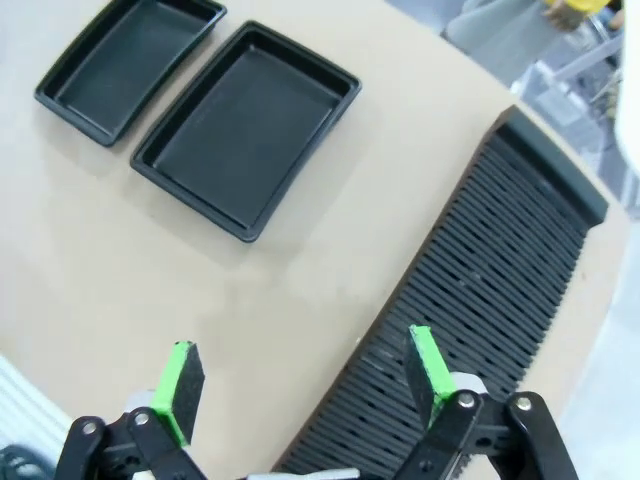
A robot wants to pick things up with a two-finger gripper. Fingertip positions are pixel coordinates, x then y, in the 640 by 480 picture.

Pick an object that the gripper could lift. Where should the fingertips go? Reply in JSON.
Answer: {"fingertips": [[174, 89], [211, 113]]}

